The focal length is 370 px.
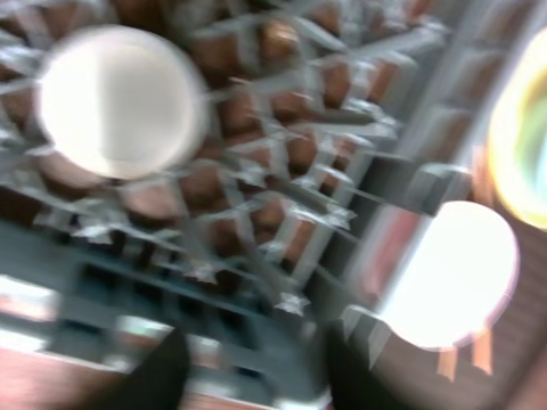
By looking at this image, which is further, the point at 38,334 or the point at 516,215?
the point at 516,215

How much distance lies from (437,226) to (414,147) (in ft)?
0.19

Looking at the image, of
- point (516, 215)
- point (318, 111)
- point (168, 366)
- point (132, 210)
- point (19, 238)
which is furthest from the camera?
point (516, 215)

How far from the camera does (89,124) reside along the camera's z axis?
137mm

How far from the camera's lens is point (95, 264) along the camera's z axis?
0.766 ft

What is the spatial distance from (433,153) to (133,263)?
0.678ft

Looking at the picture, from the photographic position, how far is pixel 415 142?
0.24 m

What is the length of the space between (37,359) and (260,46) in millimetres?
266

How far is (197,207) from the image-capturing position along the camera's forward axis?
0.26 metres

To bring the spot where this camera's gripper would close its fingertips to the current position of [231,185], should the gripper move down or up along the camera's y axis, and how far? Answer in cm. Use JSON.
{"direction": "up", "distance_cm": 4.8}

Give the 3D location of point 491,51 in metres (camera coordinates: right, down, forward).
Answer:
(0.129, -0.090, 0.223)

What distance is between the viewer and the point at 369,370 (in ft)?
0.22

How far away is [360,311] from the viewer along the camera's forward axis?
22.7 cm

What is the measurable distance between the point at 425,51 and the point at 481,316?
26.3 cm

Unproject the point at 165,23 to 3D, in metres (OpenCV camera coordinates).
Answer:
(-0.067, -0.113, 0.225)

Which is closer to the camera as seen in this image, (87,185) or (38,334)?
(38,334)

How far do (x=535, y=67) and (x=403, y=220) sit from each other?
0.724 feet

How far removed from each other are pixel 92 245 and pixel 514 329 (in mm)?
431

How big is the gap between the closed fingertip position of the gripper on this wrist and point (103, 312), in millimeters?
134

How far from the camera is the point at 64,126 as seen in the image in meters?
0.13

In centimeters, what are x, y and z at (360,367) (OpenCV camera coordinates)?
(1.6, 3.0, 6.8)

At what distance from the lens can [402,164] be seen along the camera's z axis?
24.6 cm

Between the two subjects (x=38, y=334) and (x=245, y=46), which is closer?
(x=38, y=334)

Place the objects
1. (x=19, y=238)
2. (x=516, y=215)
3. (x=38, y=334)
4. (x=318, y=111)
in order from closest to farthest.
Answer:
(x=38, y=334), (x=19, y=238), (x=318, y=111), (x=516, y=215)

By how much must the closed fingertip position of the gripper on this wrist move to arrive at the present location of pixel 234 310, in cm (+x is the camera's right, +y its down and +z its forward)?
(-2.4, 4.5, 18.1)

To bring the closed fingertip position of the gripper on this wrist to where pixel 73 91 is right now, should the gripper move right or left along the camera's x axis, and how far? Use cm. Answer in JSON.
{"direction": "left", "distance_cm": 6.8}

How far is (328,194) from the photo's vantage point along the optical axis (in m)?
0.29
